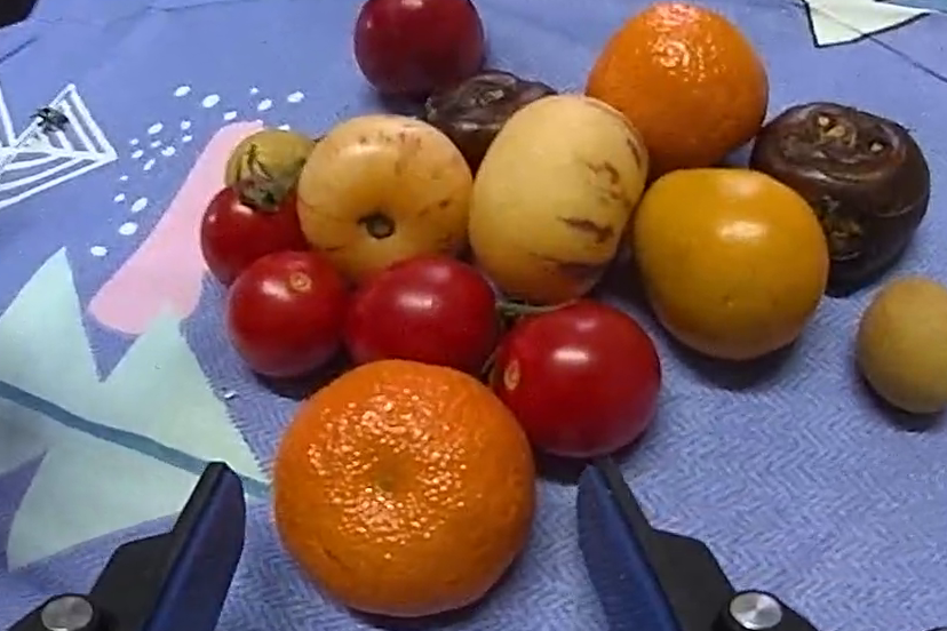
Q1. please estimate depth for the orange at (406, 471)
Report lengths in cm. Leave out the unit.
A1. 10.8

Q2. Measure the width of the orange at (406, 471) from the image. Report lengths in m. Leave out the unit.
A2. 0.044

